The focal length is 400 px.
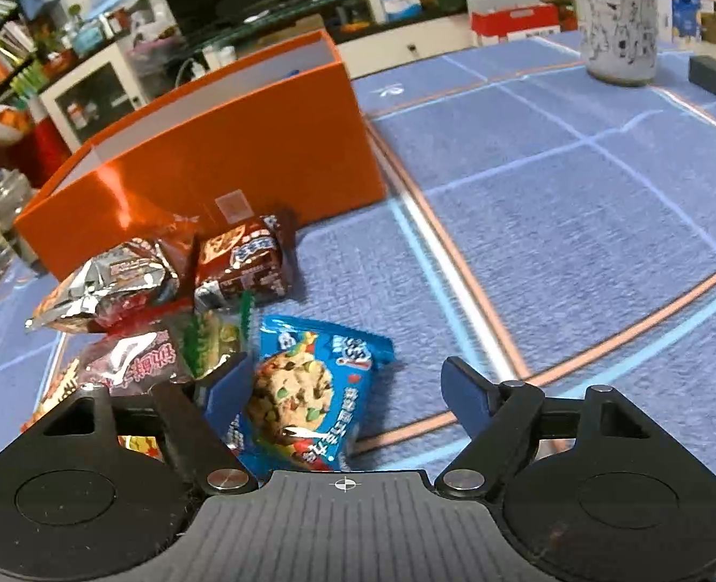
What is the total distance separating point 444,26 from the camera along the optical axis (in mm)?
1266

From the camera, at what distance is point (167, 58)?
1.326m

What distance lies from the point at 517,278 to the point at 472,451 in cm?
14.9

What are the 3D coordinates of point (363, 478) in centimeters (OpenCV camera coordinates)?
(0.1, 3.1, 6.1)

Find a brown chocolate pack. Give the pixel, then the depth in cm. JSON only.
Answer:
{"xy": [243, 266], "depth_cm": 22.6}

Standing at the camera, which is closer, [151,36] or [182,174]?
[182,174]

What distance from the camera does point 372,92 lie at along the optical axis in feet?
1.450

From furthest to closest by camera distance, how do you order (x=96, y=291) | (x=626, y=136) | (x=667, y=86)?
(x=667, y=86)
(x=626, y=136)
(x=96, y=291)

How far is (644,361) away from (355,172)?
206mm

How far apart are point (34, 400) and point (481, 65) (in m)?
0.592

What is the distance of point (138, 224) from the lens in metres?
0.253

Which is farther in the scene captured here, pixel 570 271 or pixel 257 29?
pixel 257 29

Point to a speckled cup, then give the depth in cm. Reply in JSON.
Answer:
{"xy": [616, 29], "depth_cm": 26.6}

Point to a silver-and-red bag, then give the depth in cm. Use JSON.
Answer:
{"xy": [111, 287], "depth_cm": 17.8}

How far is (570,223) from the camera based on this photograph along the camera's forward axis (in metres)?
0.212

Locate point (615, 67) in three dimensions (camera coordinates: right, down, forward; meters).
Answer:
(0.265, -0.223, 0.298)

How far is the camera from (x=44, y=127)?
1.288 m

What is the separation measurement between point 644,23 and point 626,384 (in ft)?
1.170

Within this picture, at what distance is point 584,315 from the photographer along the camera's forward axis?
0.560 feet

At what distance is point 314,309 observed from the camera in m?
0.225

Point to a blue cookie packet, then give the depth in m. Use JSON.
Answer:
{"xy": [310, 394], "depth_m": 0.150}
